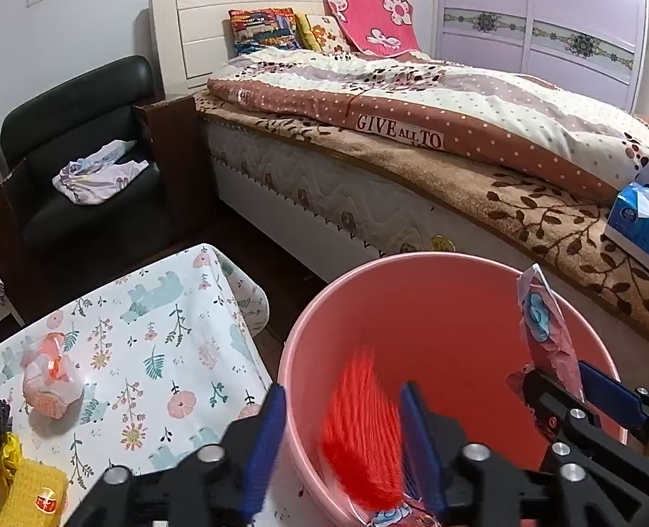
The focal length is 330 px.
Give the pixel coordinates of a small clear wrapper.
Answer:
(50, 384)

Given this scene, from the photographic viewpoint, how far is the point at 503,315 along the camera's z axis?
24.3cm

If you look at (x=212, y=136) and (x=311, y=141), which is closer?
(x=311, y=141)

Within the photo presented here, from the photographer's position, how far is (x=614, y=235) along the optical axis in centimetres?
29.7

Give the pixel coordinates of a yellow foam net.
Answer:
[28, 508]

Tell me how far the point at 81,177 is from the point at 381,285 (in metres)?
1.153

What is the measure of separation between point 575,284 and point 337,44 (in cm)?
183.8

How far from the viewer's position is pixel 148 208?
3.365 feet

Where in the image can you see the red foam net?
[364,438]

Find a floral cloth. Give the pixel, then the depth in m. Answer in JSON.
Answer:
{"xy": [144, 330], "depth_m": 0.245}

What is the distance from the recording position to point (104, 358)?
0.223 m

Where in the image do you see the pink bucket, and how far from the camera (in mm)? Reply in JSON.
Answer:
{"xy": [456, 271], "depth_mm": 248}

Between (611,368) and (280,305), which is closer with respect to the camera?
(611,368)

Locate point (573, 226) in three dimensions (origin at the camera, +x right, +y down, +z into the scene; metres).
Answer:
(0.314, -0.060, 0.334)

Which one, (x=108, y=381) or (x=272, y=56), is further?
(x=272, y=56)

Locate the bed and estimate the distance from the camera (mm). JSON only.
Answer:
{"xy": [456, 158], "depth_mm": 478}

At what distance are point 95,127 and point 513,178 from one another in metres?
1.557

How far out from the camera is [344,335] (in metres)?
0.234

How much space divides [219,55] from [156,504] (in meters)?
1.848

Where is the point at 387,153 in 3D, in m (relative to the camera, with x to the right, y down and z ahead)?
(0.101, -0.184, 0.523)

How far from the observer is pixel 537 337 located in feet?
0.445

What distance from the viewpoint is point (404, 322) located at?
264 millimetres

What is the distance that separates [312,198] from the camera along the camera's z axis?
73.2 cm
